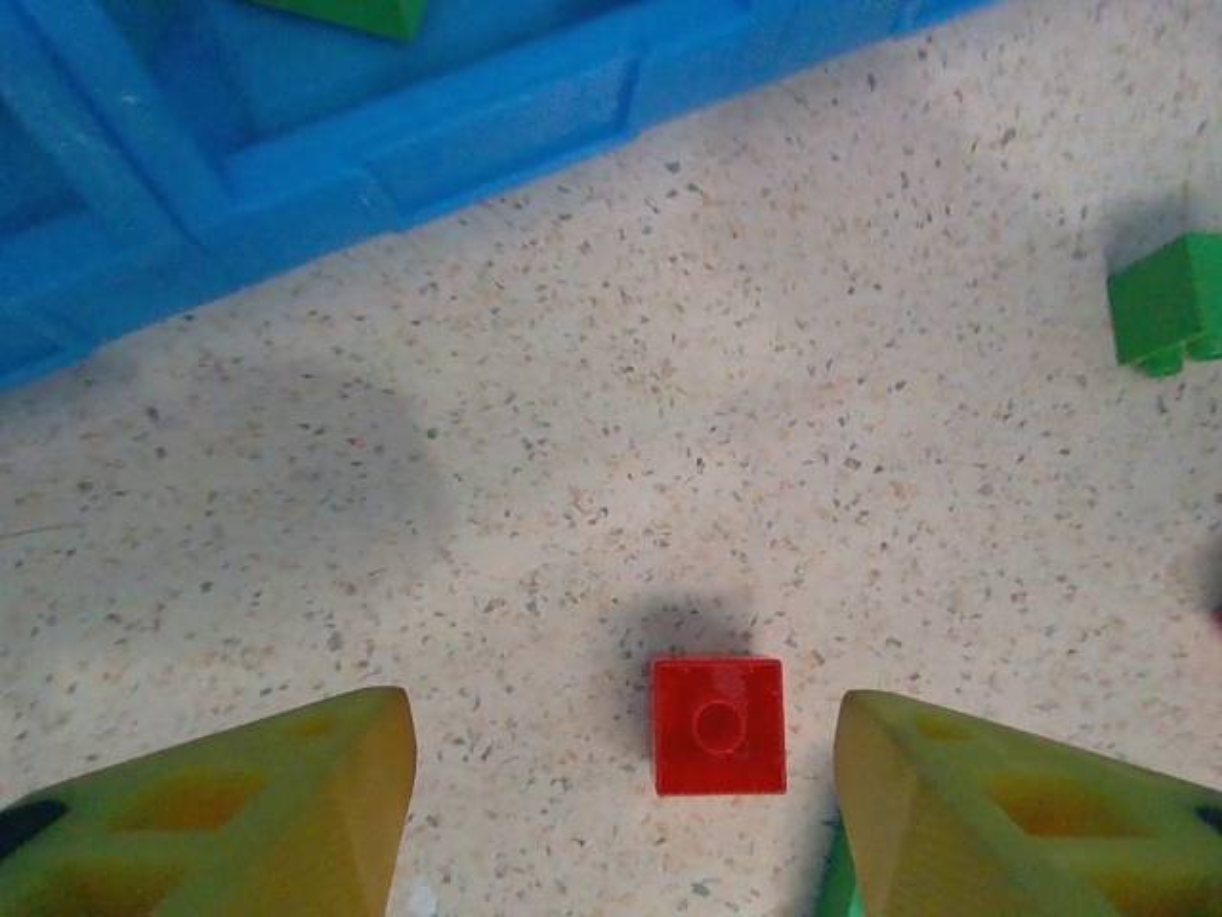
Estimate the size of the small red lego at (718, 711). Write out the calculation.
True span: about 3.2 cm
Edges: (718, 658), (718, 793)
Apparent span = 793 - 658 = 135 px
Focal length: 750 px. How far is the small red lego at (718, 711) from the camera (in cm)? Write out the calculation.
Depth = focal length * true span / apparent span = 750 * 3.2 / 135 = 17.8 cm
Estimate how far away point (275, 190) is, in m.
0.164
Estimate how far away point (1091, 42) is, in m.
0.243
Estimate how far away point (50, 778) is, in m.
0.194
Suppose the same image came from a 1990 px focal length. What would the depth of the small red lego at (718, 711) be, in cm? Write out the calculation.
Depth = focal length * true span / apparent span = 1990 * 3.2 / 135 = 47.2 cm
